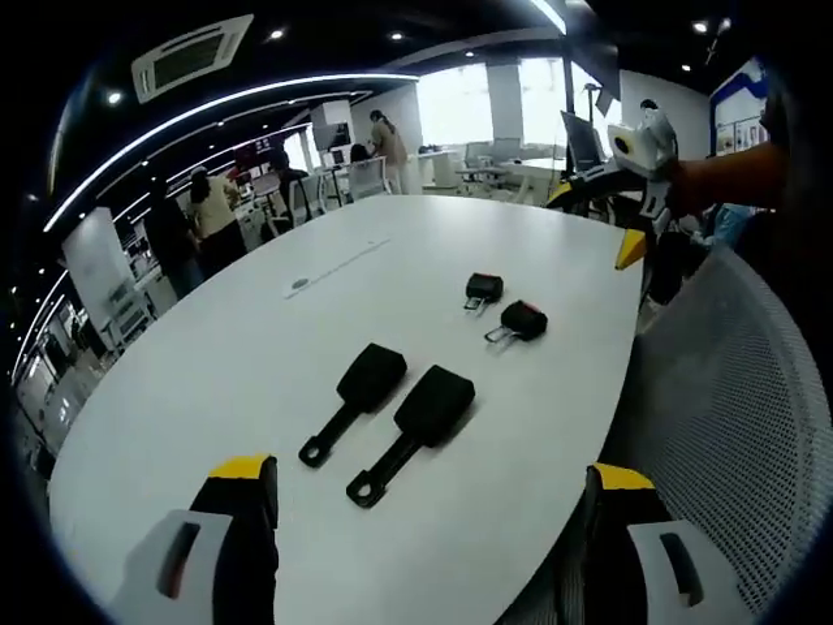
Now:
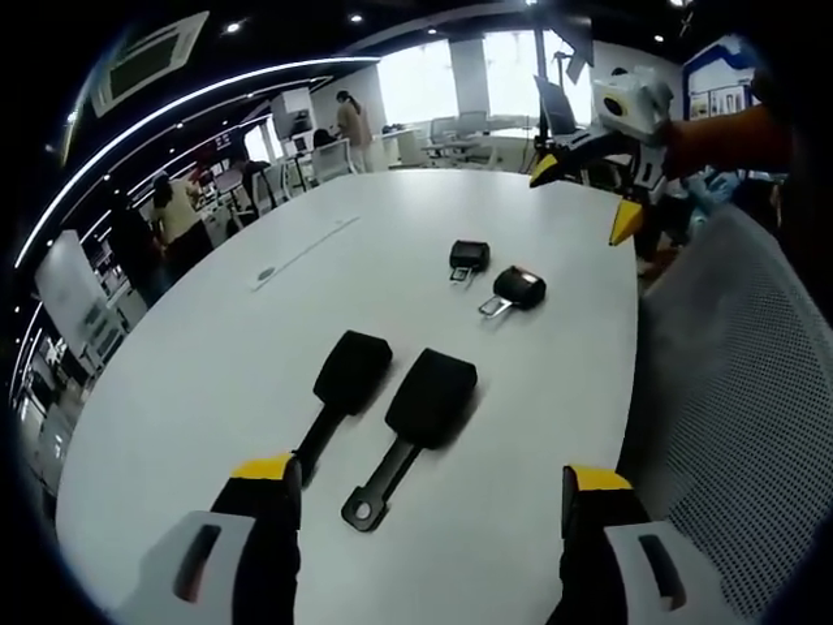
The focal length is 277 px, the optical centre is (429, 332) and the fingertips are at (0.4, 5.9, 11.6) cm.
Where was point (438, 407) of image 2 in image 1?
[439, 413]
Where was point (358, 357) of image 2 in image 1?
[377, 366]
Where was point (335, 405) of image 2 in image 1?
[353, 403]
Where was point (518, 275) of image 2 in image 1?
[524, 309]
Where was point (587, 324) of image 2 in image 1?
[581, 356]
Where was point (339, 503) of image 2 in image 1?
[345, 482]
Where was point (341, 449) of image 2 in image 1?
[354, 439]
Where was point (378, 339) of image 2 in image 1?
[395, 352]
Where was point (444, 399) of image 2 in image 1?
[445, 407]
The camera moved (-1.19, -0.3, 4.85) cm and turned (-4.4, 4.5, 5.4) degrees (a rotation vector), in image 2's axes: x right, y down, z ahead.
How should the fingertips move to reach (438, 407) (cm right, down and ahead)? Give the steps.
Same point in image 1: (439, 413)
Lens distortion: too large to triangulate
Estimated depth ≈ 20.4 cm
Right of the camera = (x − centre x) × depth ÷ focal length = (438 − 429) × 20.4 ÷ 277 = 0.7 cm
Down from the camera = (y − centre y) × depth ÷ focal length = (407 − 332) × 20.4 ÷ 277 = 5.5 cm
Offset = (right, down, depth) − fingertips = (0.7, 5.5, 20.4) − (0.4, 5.9, 11.6) = (0.3, -0.4, 8.8) cm
Would closing now pinch that exact spot? no
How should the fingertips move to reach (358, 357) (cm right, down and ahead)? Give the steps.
Same point in image 1: (377, 366)
Lens distortion: small
Without the rotation = (377, 366) rotated by (4.4, -4.5, -5.4) degrees = (357, 351)
Shift in y = 351 − 357 = -6 px, too small to triangulate
Estimated depth ≈ 25.1 cm
Right of the camera ≈ -6.6 cm
Down from the camera ≈ 2.3 cm
Offset = (right, down, depth) − fingertips = (-6.6, 2.3, 25.1) − (0.4, 5.9, 11.6) = (-7.0, -3.6, 13.5) cm
Would closing now pinch that exact spot? no
